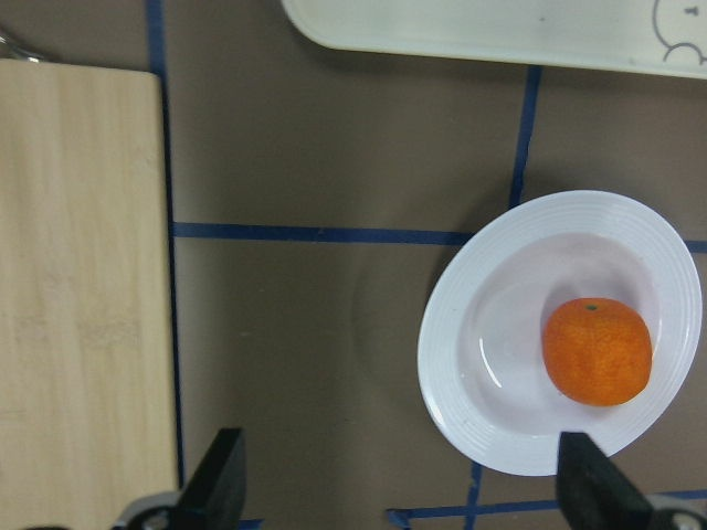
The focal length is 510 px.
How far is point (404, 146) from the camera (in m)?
0.343
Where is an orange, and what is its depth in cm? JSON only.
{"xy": [598, 352], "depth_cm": 33.7}
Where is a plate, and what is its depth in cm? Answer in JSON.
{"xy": [568, 245], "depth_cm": 36.2}
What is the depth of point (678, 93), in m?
0.364
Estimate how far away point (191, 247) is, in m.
0.339
